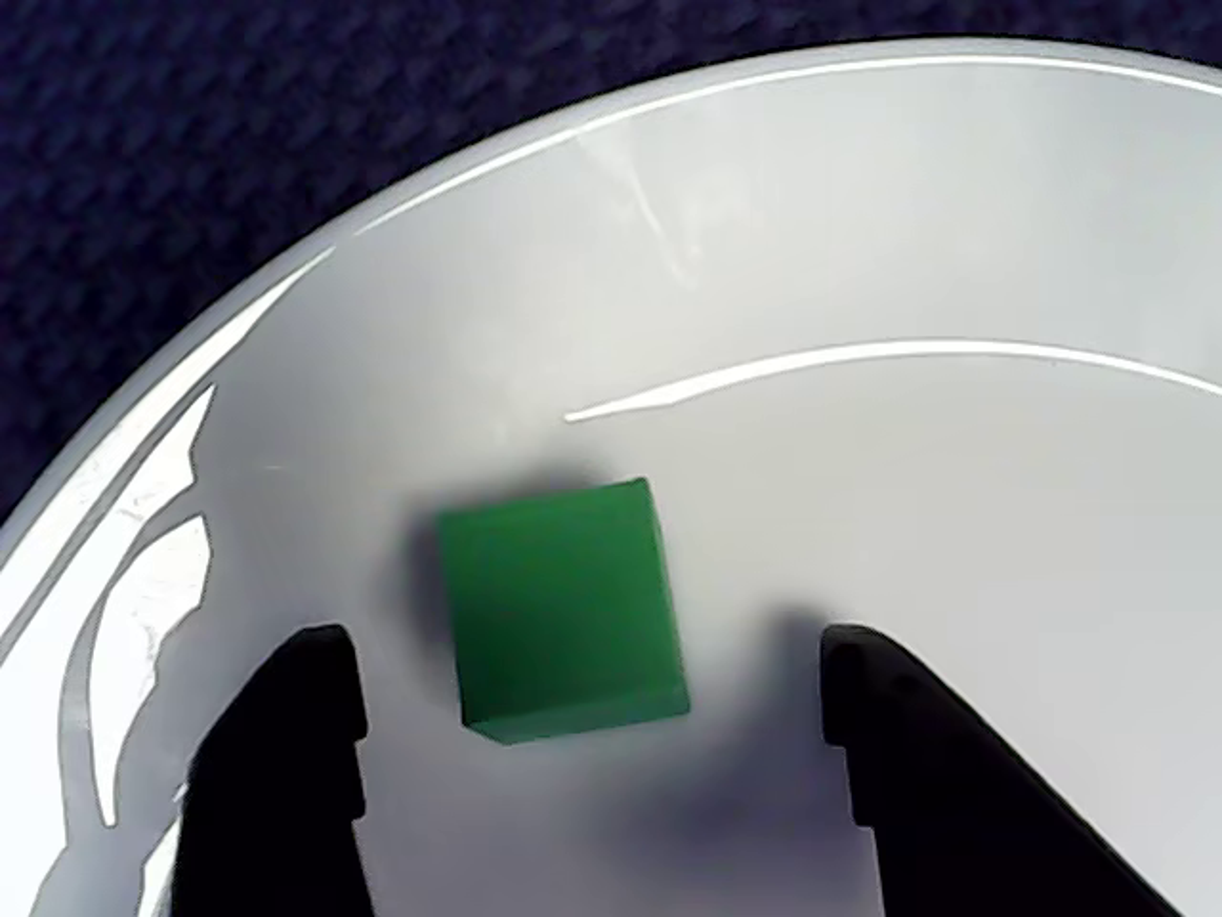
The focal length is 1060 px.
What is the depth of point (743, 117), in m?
0.12
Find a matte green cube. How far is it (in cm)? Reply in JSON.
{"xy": [566, 640], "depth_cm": 10.6}
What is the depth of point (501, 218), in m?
0.12
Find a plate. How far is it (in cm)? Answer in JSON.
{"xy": [881, 297], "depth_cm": 13.0}
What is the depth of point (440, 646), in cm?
11.6
